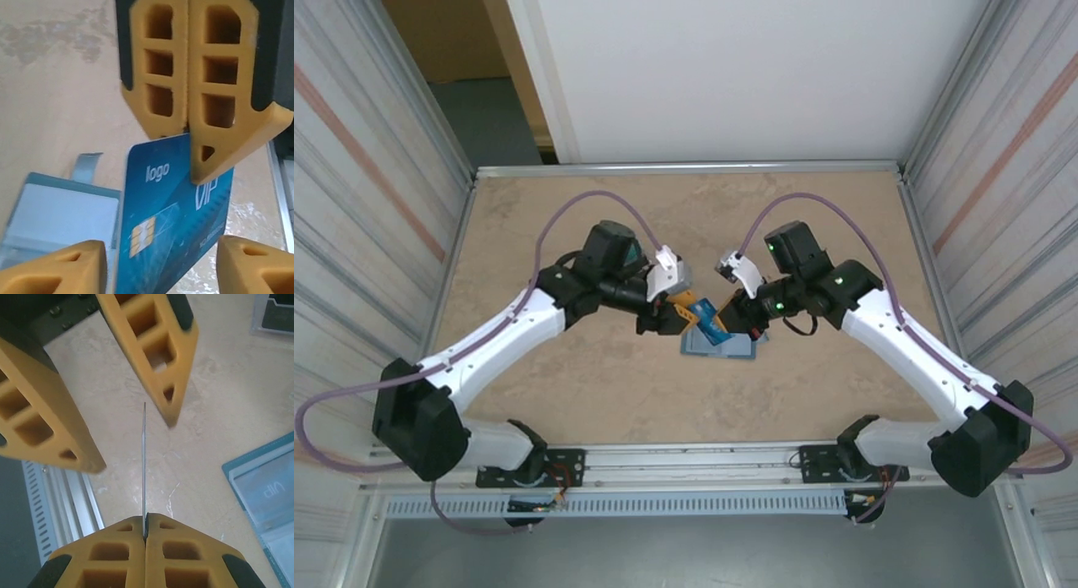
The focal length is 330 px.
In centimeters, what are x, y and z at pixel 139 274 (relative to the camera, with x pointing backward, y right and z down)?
(-9.2, -0.2, 3.5)

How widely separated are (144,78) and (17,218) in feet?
0.850

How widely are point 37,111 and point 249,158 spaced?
261 millimetres

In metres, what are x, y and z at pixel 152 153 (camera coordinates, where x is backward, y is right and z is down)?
(-0.085, 0.002, 0.002)

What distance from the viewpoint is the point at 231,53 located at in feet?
0.283

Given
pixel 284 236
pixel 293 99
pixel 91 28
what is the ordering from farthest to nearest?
pixel 91 28, pixel 284 236, pixel 293 99

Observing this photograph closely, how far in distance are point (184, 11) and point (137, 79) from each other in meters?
0.027

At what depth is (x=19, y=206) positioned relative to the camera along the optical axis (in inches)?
12.64

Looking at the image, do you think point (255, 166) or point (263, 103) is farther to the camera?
point (255, 166)

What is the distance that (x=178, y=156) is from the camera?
0.097 meters

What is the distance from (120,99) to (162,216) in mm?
336

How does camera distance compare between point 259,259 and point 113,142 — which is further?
point 113,142

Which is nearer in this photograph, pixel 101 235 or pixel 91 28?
pixel 101 235

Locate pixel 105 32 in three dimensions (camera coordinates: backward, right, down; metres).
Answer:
(-0.488, -0.062, -0.172)

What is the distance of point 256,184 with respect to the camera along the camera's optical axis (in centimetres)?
37.5

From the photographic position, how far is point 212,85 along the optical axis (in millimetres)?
93

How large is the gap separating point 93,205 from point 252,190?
17.8 cm

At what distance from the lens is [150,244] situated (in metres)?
0.094

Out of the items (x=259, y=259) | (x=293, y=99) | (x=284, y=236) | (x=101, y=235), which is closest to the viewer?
(x=259, y=259)

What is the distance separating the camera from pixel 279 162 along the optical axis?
39.8 centimetres

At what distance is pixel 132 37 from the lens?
10.2 centimetres

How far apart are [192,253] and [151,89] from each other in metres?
0.062

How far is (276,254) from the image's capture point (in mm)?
78
